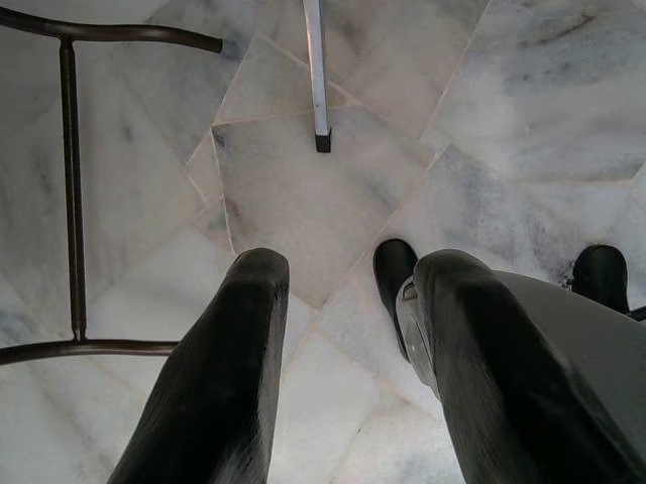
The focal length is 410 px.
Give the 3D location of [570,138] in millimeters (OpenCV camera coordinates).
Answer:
(364, -154, 617)

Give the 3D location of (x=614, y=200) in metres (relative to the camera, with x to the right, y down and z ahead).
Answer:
(0.426, -0.061, 0.612)

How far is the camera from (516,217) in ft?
2.047

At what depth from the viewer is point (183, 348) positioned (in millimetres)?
65

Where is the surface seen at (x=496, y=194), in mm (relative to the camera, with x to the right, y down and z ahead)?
(255, -72, 626)

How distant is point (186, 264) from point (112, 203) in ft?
0.534

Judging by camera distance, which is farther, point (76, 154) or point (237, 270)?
point (76, 154)

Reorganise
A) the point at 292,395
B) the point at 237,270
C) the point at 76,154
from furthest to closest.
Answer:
the point at 292,395
the point at 76,154
the point at 237,270

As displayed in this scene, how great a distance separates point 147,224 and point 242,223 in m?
0.161

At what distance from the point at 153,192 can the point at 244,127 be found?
7.25 inches

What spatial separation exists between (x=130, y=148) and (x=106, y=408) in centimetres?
43.7

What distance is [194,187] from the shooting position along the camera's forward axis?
0.670 meters

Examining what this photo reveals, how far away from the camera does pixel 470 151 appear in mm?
629

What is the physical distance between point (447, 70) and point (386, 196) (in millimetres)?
214

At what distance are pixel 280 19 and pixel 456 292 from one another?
0.685 m

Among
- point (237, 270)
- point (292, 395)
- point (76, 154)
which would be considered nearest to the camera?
point (237, 270)

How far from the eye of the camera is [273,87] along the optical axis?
654 mm

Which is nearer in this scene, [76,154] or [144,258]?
[76,154]

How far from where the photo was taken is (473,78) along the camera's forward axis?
0.628 meters

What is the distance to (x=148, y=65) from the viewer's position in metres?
0.673

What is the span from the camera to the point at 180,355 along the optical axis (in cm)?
6.3

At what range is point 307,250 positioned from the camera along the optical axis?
2.142ft

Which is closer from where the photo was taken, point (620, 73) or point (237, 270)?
point (237, 270)
